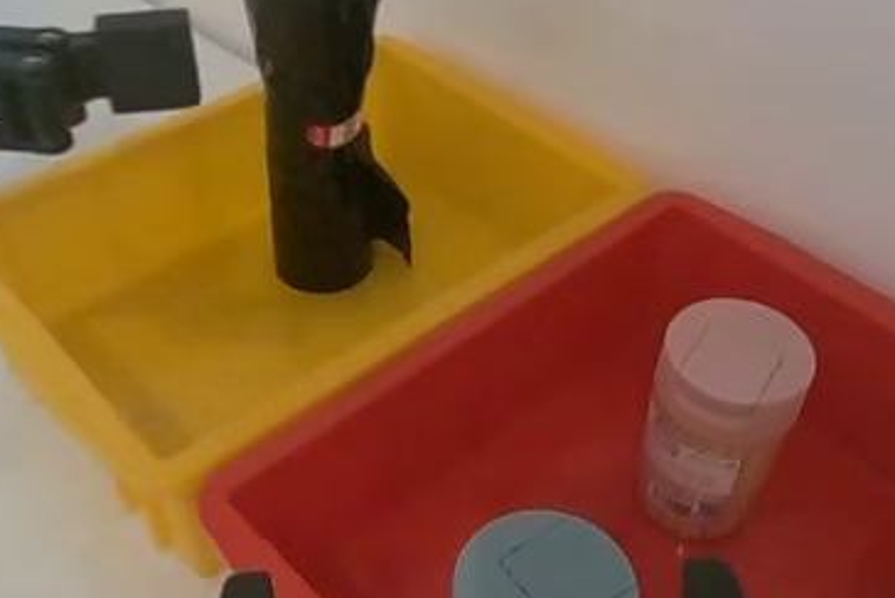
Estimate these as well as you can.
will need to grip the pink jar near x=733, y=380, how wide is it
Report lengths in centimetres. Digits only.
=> 4
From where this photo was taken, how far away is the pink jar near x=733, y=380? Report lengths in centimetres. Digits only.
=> 31
